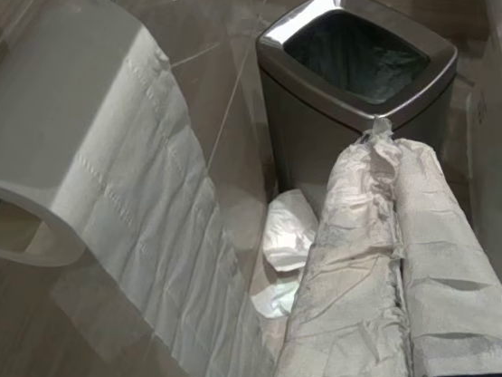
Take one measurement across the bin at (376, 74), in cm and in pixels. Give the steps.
Physical span ~ 25.4 cm
Edge pixels: (269, 129), (447, 39)
Apparent span = sqrt((447 - 269)**2 + (129 - 39)**2) = 199 px
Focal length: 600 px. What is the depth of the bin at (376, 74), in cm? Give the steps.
Distance = focal length * physical span / apparent span = 600 * 25.4 / 199 = 76.6 cm
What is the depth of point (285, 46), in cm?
74.1
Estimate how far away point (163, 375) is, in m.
0.56
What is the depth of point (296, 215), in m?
0.90
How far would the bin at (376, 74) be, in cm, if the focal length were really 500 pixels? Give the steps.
Distance = focal length * physical span / apparent span = 500 * 25.4 / 199 = 63.8 cm
